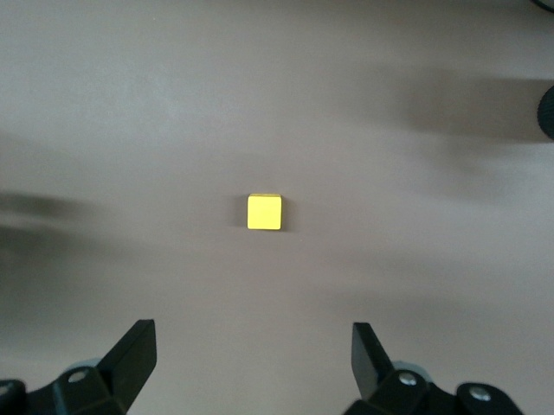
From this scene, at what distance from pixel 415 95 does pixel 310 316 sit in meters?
0.394

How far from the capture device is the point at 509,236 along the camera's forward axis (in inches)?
21.17

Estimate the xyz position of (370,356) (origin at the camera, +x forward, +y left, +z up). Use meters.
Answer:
(0.118, -0.033, -0.052)

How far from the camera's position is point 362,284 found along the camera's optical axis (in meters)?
0.557

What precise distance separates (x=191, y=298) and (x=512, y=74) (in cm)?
62.0

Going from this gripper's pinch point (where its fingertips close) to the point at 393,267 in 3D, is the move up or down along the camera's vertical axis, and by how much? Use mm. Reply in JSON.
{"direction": "down", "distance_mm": 37}

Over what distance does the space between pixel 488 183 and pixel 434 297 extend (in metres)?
0.204

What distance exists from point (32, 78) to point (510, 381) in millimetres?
939

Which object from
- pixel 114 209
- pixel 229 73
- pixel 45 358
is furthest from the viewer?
pixel 45 358

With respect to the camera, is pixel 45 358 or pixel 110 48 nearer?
pixel 110 48

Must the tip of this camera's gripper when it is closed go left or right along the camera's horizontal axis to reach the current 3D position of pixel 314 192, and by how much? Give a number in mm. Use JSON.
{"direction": "right", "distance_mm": 68}

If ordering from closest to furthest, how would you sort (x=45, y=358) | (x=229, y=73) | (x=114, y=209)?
(x=229, y=73)
(x=114, y=209)
(x=45, y=358)

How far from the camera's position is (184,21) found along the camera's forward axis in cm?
50.8

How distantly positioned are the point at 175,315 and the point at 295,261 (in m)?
0.228

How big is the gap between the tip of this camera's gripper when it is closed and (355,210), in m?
0.403

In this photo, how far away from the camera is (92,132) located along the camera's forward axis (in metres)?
0.536

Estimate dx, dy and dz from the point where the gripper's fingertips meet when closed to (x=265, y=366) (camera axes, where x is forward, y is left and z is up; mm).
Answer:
(419, 13, -216)

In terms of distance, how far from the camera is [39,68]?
0.525m

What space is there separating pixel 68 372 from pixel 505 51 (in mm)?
636

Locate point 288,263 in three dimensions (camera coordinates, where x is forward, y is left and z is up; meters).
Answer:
(0.556, -0.016, -0.090)

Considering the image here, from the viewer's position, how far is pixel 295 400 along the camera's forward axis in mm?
590

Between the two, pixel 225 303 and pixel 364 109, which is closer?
pixel 364 109

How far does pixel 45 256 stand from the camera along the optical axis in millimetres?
568

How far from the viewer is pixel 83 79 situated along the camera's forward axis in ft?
1.722

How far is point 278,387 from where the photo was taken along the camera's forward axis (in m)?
0.588

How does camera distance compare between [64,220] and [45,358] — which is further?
[45,358]

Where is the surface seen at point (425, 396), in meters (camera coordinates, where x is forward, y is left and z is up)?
(0.098, -0.043, -0.056)
